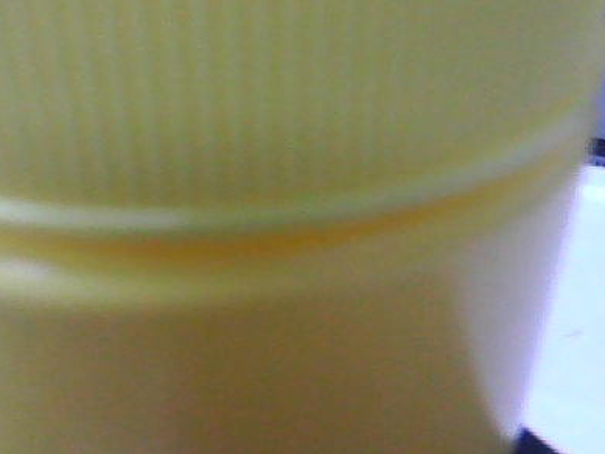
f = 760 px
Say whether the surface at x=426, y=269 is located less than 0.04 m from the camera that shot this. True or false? False.
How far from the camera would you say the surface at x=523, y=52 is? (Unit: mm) 80 mm.
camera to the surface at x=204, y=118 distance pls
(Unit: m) 0.048 m.
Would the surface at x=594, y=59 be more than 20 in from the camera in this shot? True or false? False.
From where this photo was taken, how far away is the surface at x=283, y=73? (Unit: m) 0.049 m.
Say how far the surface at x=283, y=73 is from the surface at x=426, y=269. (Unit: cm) 2.2 cm.
